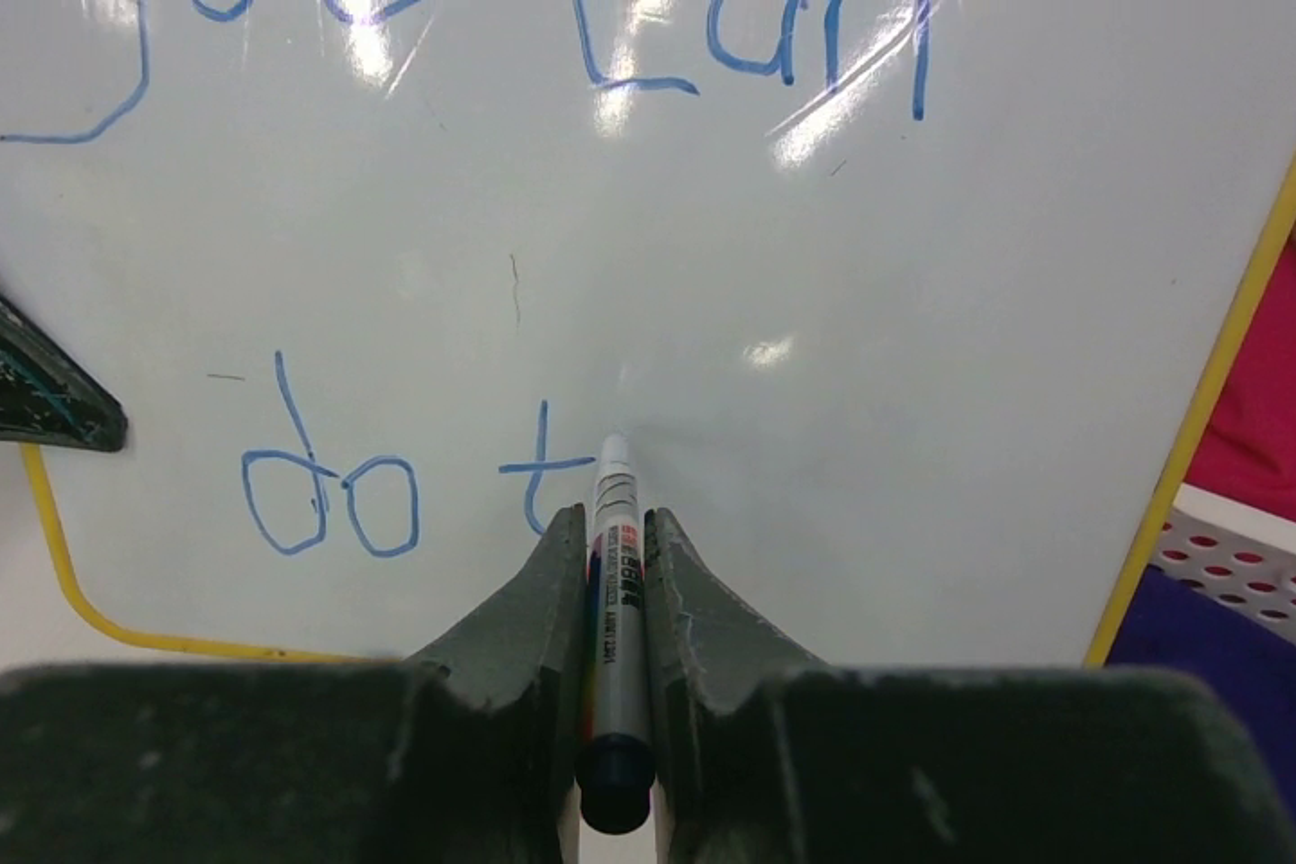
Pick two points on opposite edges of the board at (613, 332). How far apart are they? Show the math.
Real size: about 33.8 cm
Edges: (47, 332), (1241, 332)
Size in the image = 1241 - 47 = 1194 px
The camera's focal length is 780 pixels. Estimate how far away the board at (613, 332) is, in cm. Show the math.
Distance = focal length * real size / size in the image = 780 * 33.8 / 1194 = 22.1 cm
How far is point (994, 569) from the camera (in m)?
0.242
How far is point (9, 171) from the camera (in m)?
0.211
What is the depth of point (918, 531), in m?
0.238
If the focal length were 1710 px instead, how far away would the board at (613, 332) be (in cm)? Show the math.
Distance = focal length * real size / size in the image = 1710 * 33.8 / 1194 = 48.4 cm
